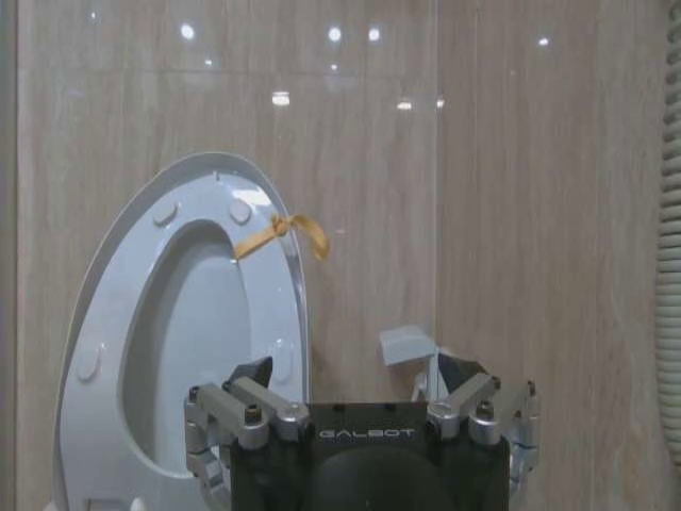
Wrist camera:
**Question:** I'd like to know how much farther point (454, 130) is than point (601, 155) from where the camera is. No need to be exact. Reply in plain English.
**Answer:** 16 in farther.

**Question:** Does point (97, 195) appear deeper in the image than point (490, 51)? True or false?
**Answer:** True

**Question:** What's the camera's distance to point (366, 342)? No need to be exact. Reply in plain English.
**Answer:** About 32 in from the camera.

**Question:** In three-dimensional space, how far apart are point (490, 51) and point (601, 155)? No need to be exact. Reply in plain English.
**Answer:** About 12 in, straight-line.

